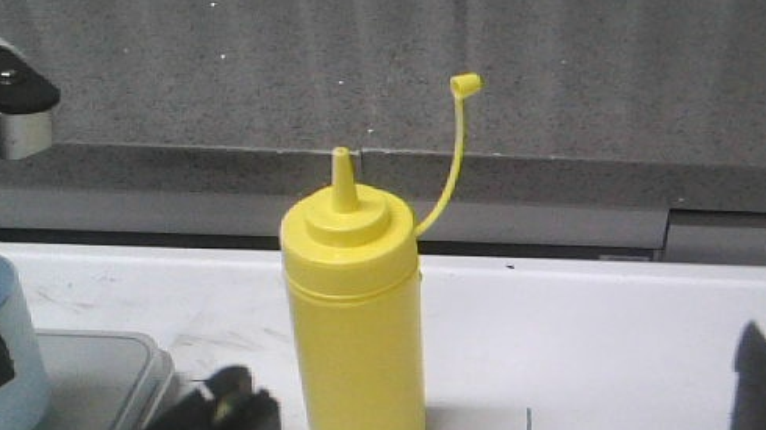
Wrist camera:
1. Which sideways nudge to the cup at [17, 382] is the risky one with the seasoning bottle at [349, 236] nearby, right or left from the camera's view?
right
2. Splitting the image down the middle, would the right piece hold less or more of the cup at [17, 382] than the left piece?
less
